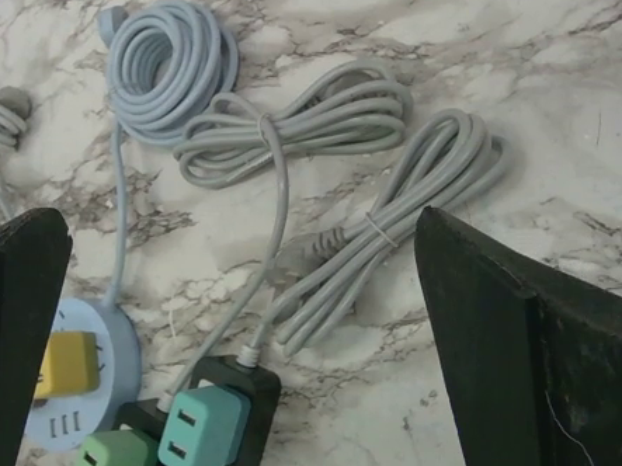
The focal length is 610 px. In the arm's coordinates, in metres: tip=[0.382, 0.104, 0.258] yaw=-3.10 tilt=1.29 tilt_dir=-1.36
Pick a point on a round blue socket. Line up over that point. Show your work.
Round blue socket: pixel (68, 418)
Spot straight below the gripper: (468, 309)
Offset right in the picture ≈ -0.281 m
Offset up in the picture ≈ -0.062 m
Picture right, in the arm's axes = (cos(yaw), sin(yaw)) = (cos(-3.10), sin(-3.10)) = (-0.999, -0.042)
Picture up, in the arm's axes = (-sin(yaw), cos(yaw)) = (0.042, -0.999)
Move = offset right × picture right + offset up × picture up = -0.281 × (-0.999, -0.042) + (-0.062) × (0.042, -0.999) = (0.278, 0.074) m
Target = tip + move = (0.382, 0.104) + (0.278, 0.074) = (0.660, 0.178) m
Length of the move = √(0.278² + 0.074²) = 0.288 m
Lined up before moving (within 0.02 m)? 0.288 ≥ 0.02, so no
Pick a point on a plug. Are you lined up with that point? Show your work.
Plug: pixel (208, 414)
Spot straight below the gripper: (468, 309)
Offset right in the picture ≈ -0.127 m
Offset up in the picture ≈ -0.054 m
Picture right, in the arm's axes = (cos(yaw), sin(yaw)) = (cos(-3.10), sin(-3.10)) = (-0.999, -0.042)
Picture up, in the arm's axes = (-sin(yaw), cos(yaw)) = (0.042, -0.999)
Move = offset right × picture right + offset up × picture up = -0.127 × (-0.999, -0.042) + (-0.054) × (0.042, -0.999) = (0.125, 0.059) m
Target = tip + move = (0.382, 0.104) + (0.125, 0.059) = (0.507, 0.163) m
Length of the move = √(0.125² + 0.059²) = 0.138 m
Lined up (within 0.02 m)? 0.138 ≥ 0.02, so no
